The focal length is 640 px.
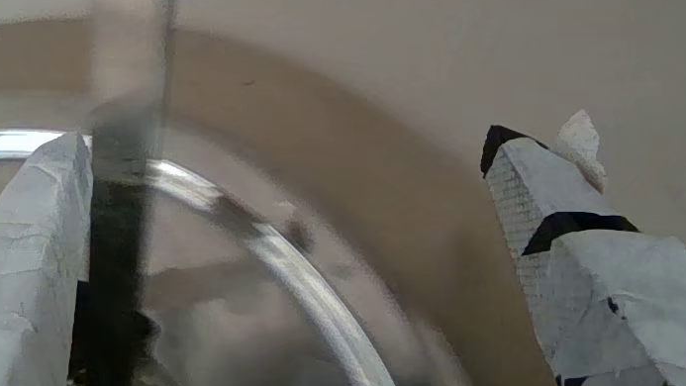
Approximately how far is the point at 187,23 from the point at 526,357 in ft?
0.398

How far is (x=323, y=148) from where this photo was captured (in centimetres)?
16.2

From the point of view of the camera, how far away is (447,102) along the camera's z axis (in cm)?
16.6

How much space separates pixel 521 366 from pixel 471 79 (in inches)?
2.76

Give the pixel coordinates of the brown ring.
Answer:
(321,117)

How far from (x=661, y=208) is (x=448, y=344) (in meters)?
0.057

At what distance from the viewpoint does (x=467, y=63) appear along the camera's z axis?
0.169 m

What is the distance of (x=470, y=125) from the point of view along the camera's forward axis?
0.163 metres

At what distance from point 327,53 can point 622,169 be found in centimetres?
7.6

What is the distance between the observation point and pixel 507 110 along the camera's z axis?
6.46 inches

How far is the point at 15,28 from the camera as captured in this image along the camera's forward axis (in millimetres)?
176

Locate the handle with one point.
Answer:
[132,17]

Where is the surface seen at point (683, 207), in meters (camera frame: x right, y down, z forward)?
(0.074, 0.003, 0.153)

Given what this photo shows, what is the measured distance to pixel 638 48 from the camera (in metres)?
0.167

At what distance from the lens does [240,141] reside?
162mm

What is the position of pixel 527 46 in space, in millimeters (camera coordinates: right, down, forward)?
(46, -37, 170)
